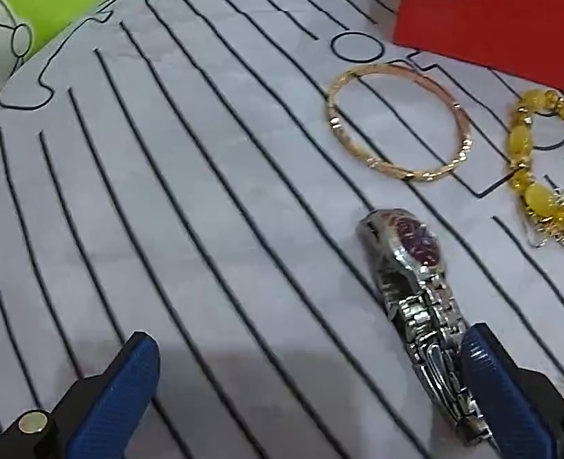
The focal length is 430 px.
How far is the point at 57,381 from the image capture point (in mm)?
115

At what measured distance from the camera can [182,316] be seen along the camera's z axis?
0.127 meters

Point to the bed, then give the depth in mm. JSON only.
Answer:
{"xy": [181, 208], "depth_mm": 144}

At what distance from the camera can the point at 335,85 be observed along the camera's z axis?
171mm

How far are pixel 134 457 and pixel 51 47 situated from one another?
195 millimetres

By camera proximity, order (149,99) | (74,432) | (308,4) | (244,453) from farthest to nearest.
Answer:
1. (308,4)
2. (149,99)
3. (244,453)
4. (74,432)

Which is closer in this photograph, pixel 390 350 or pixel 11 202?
pixel 390 350

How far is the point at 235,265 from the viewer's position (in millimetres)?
135

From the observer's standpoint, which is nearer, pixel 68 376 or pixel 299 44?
pixel 68 376

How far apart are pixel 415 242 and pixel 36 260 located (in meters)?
0.129

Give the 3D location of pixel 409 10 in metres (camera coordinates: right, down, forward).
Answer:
(0.057, -0.099, 0.168)

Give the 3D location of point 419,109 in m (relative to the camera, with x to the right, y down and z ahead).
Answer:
(0.057, -0.050, 0.166)

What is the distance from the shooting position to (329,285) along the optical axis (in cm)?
13.2

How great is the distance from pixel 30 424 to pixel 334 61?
176 millimetres

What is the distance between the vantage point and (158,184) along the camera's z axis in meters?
0.148

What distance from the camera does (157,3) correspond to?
7.98 inches

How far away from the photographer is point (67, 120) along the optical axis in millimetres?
160

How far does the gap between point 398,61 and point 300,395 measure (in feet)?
0.490
